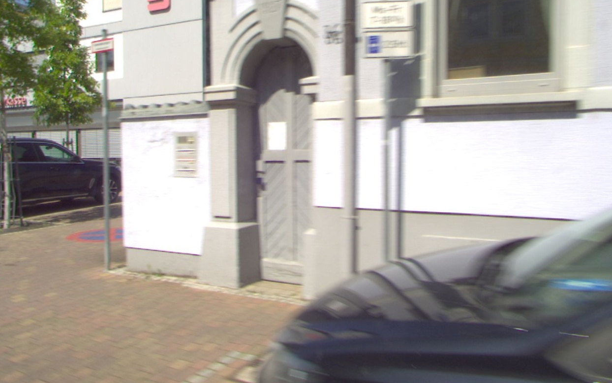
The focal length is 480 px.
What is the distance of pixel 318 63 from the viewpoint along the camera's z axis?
4.77m

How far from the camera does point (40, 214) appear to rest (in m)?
11.1

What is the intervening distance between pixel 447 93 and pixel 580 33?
1088 millimetres

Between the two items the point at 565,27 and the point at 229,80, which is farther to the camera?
the point at 229,80

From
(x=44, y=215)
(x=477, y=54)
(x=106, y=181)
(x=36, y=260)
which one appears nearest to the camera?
(x=36, y=260)

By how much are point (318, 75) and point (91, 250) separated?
4463 mm

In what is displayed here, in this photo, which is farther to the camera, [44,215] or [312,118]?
[44,215]

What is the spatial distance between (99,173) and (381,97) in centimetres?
1046

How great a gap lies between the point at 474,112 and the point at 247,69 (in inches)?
98.9

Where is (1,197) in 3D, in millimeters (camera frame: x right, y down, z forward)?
(-6676, 120, 10458)

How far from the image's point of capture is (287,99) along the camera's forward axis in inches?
209

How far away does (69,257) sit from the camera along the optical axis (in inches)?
259

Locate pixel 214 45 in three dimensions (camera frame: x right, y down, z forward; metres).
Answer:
(-1.02, -1.58, 5.32)

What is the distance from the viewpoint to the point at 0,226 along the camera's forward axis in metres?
9.26

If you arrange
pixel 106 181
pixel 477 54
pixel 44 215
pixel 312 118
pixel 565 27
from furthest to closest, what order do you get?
1. pixel 106 181
2. pixel 44 215
3. pixel 477 54
4. pixel 312 118
5. pixel 565 27

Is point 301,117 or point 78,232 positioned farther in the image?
point 78,232

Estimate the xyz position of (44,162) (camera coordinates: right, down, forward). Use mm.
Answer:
(-6235, -678, 11376)

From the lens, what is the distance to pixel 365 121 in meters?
4.48

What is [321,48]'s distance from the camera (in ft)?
15.1

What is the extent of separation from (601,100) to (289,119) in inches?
116

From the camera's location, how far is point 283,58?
210 inches

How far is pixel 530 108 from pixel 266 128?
2775 millimetres

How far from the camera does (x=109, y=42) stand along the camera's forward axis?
19.2ft
